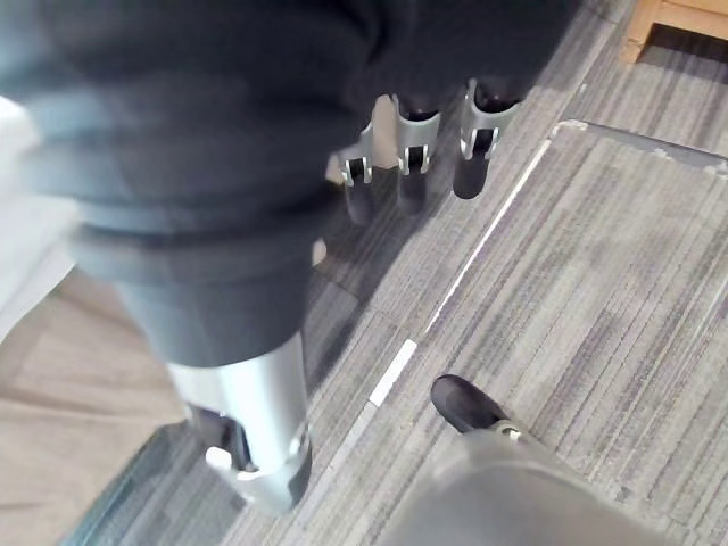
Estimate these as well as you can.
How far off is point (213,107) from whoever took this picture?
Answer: Roughly 71 millimeters.
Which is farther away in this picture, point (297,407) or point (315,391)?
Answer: Point (315,391).
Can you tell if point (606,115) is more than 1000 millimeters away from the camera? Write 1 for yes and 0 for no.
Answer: 0
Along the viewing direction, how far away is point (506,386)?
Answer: Roughly 599 millimeters.
